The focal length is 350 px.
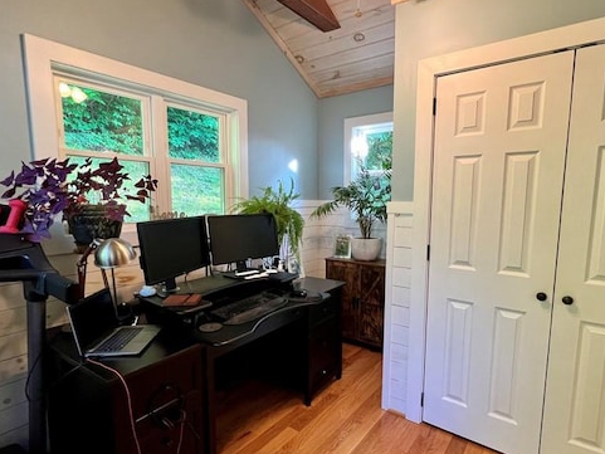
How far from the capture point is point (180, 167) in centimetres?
252

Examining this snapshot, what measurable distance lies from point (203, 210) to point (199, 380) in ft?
4.61

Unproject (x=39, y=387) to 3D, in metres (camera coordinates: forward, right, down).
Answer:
(1.51, -1.11, 0.68)

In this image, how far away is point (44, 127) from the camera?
5.85ft

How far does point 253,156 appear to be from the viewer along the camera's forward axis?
2.91 meters

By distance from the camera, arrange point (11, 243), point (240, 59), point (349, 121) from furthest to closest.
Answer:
point (349, 121) → point (240, 59) → point (11, 243)

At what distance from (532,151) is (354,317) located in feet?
6.59

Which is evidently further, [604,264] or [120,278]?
[120,278]

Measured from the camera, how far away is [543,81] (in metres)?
1.55

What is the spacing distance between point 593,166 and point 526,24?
74 cm

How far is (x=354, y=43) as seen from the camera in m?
2.89

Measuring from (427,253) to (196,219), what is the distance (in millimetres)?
1376

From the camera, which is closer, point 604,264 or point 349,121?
point 604,264

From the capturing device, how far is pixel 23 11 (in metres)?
1.72

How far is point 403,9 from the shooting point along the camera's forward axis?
1964 mm

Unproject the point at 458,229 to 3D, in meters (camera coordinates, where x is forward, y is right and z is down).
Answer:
(1.83, 0.85, 0.02)

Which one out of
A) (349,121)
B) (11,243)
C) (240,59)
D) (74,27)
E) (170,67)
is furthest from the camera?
(349,121)

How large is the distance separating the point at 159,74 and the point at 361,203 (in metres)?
1.77

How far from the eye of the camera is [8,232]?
1440 mm

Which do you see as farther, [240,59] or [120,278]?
[240,59]

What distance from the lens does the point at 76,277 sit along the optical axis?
1874mm

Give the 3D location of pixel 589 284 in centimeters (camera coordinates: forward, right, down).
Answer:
(150, 131, 26)

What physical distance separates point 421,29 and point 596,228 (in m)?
1.35
